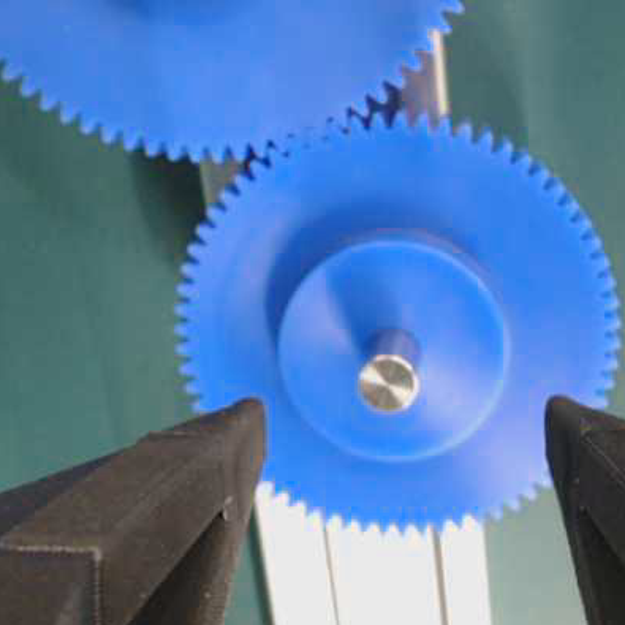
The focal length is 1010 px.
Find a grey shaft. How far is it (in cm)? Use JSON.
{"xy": [391, 382], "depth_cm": 20.7}
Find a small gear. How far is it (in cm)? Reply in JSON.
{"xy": [397, 317], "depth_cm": 22.2}
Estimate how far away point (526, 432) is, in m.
0.24
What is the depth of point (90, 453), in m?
0.30
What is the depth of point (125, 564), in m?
0.11
